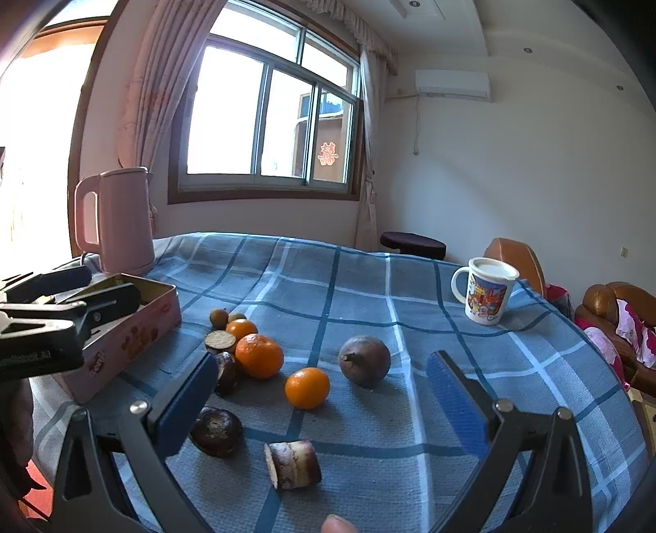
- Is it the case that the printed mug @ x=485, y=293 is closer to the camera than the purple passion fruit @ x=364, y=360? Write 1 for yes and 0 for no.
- 0
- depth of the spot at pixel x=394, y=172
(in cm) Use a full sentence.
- From where the picture was taken, the spot at pixel x=394, y=172 is about 243.0 cm away.
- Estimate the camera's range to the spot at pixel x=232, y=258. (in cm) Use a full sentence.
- The estimated depth of the spot at pixel x=232, y=258 from the camera is 48.7 cm.
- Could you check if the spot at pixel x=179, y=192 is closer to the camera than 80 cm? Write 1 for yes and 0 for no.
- 0
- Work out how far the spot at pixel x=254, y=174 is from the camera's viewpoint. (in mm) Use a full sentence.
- The estimated depth of the spot at pixel x=254, y=174 from the camera is 1499 mm.
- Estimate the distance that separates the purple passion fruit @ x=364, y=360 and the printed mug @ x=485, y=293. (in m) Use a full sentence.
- The direct distance between the purple passion fruit @ x=364, y=360 and the printed mug @ x=485, y=293 works out to 0.267 m.
